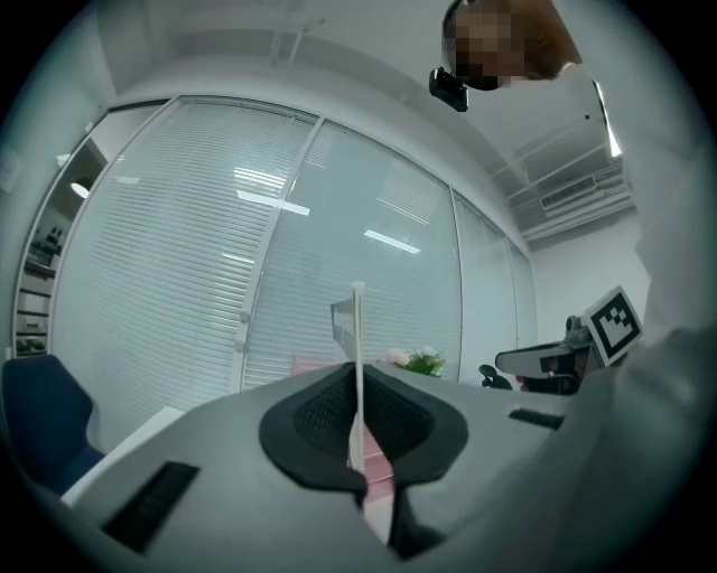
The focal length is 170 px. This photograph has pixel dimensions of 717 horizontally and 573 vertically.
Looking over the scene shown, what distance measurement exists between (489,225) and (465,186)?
0.503 m

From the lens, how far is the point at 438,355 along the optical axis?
0.601m

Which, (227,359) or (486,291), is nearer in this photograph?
(227,359)

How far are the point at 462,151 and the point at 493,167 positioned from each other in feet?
2.768

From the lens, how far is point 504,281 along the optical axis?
4.723 feet

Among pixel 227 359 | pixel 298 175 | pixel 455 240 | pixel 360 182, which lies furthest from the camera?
pixel 455 240

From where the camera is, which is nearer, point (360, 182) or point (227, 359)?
point (227, 359)

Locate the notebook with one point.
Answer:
(356, 337)

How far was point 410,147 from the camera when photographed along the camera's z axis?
114.9 centimetres

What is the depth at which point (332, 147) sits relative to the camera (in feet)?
2.584

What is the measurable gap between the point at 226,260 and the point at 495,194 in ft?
10.645

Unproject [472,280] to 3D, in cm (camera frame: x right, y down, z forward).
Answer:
(82.7, -4.1, 110.0)

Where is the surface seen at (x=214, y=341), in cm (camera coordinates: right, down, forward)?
(-46.7, 18.2, 43.5)

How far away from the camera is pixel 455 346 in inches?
34.91

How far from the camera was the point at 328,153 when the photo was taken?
0.766 metres

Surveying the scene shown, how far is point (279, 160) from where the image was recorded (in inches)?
25.40

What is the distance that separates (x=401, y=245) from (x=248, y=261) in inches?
27.32

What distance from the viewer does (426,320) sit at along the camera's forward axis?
2.685ft
